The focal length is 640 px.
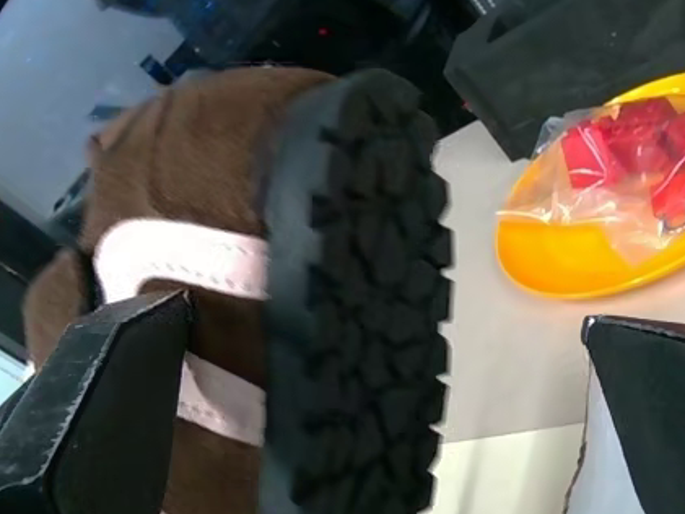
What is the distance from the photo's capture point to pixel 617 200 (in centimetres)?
40.5

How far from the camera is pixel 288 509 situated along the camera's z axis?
98 mm

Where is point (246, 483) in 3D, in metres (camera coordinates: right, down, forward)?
(-0.016, 0.038, 0.106)

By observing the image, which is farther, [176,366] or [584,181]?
[584,181]

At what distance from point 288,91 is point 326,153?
0.072ft

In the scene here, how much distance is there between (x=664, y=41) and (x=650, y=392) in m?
0.42

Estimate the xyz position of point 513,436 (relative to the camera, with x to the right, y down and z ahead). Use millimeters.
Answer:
(98, 103, 359)

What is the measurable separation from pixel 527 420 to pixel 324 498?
28.8cm

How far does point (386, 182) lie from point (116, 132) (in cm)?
5.9

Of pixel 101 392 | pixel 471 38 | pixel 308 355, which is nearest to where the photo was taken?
pixel 101 392

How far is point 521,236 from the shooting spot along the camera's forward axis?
1.535 ft

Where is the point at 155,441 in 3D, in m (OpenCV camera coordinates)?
(-0.024, 0.023, 0.079)

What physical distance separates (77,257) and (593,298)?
33.4 cm

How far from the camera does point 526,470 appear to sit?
13.19 inches

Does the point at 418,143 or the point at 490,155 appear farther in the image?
the point at 490,155

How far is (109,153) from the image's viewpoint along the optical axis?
128 mm

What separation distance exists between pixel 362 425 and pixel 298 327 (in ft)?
0.07

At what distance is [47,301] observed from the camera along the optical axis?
139mm

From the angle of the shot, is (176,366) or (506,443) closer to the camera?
(176,366)

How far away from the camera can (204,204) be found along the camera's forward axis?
0.368ft

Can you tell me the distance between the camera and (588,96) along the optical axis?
477 millimetres

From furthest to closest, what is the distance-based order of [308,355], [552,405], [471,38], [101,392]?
[471,38] > [552,405] > [308,355] > [101,392]

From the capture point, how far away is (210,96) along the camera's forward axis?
120mm
